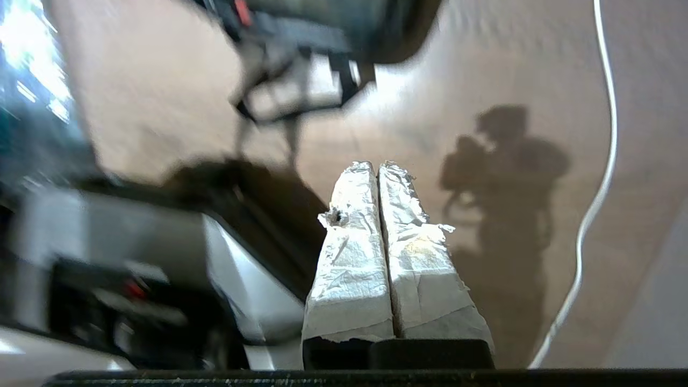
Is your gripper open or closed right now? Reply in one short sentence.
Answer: Your gripper is closed, or very nearly so.
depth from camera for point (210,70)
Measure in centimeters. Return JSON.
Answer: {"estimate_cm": 59.3}
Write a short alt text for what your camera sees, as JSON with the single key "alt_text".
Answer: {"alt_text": "Two fingers wrapped in worn white tape above a brown surface, with a shadow, a pale cable and blurry objects around them."}
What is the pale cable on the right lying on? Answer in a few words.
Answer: The brown surface.
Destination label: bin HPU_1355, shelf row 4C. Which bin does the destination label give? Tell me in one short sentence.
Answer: The label gives bin HPU_1355.
